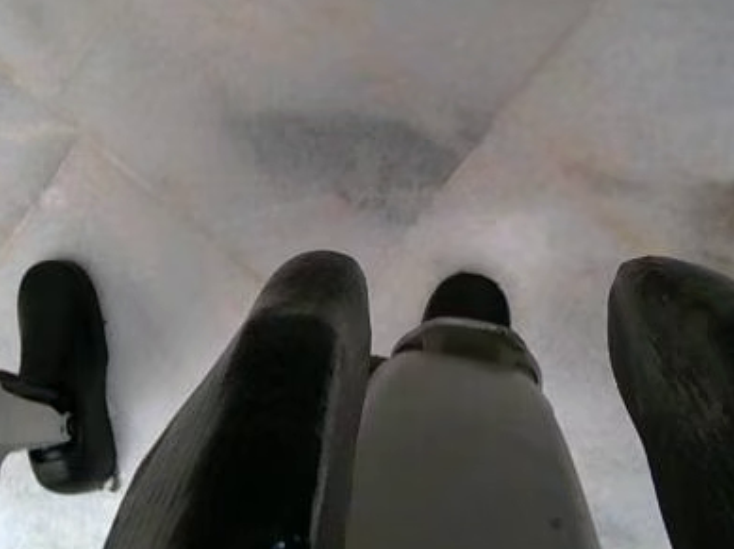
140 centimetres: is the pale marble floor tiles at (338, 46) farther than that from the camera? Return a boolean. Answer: false
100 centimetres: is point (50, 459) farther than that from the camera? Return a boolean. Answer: false
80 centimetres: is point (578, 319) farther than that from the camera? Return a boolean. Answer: false
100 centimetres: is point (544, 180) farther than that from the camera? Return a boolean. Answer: false
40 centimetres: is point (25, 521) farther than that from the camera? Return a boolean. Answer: true
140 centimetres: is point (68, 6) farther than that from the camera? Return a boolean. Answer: false
